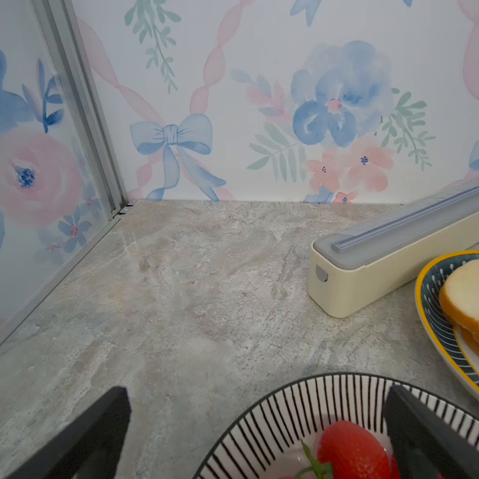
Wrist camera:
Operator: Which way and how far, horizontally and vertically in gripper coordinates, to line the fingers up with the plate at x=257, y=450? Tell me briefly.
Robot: Shift 0.1 cm left and 8.3 cm down.
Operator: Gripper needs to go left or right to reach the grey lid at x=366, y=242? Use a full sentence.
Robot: For alignment with the grey lid at x=366, y=242, the direction of travel is right.
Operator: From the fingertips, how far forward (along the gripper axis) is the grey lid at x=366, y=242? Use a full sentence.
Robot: Depth-wise, along the approach, the grey lid at x=366, y=242 lies in front of the fingers by 16.8 cm.
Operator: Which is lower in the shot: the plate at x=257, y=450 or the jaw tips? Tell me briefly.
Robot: The plate at x=257, y=450 is lower in the shot.
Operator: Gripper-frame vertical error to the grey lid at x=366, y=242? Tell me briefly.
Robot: Go 2.7 cm down.
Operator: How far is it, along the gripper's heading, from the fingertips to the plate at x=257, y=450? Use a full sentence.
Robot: The approach-axis offset between the TCP and the plate at x=257, y=450 is 2.6 cm.
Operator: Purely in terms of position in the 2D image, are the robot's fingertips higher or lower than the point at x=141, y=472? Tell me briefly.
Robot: In the 2D image, the robot's fingertips appear higher than the point at x=141, y=472.
